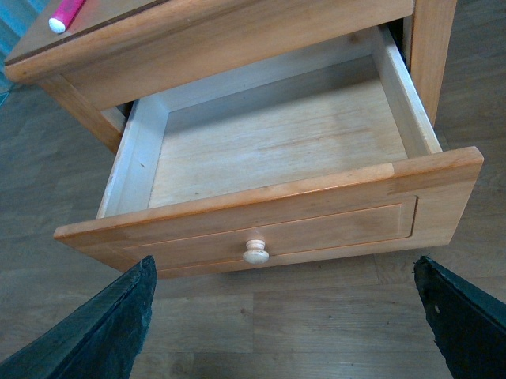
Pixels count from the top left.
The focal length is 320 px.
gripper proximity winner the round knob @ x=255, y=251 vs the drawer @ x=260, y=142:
the round knob
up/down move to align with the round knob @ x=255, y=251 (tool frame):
down by 12.5 cm
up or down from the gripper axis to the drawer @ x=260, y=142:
down
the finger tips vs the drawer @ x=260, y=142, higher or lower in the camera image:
lower
